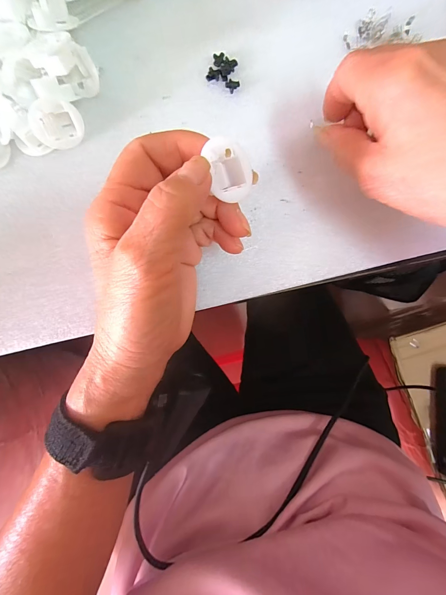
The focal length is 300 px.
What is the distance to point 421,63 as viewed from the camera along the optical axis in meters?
0.127

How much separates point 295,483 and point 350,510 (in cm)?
4.5

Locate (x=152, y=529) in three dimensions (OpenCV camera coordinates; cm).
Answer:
(-6.2, 20.5, 26.3)

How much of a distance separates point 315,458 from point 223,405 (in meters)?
0.195

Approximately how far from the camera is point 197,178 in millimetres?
138

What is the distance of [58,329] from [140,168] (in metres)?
0.121

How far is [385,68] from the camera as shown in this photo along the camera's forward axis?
0.445 ft

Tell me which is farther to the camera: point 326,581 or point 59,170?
point 59,170

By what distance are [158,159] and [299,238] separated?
109mm

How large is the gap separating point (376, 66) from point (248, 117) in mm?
99

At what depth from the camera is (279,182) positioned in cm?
21.6

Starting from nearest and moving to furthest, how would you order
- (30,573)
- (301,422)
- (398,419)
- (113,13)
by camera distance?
(30,573) < (113,13) < (301,422) < (398,419)

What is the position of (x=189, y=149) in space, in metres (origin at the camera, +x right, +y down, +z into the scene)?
(-0.017, -0.077, 0.154)

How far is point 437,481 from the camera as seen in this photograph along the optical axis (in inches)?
17.71

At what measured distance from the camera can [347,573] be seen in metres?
0.174

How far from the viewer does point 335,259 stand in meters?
0.207

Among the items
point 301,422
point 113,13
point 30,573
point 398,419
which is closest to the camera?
point 30,573

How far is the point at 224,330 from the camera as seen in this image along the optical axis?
60.0 centimetres

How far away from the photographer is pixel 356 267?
20.7 centimetres

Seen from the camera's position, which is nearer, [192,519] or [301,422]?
[192,519]

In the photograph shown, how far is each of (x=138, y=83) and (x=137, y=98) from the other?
0.011 metres

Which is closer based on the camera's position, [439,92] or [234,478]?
[439,92]

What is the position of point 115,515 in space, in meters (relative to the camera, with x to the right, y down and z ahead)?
(-0.069, 0.140, 0.191)
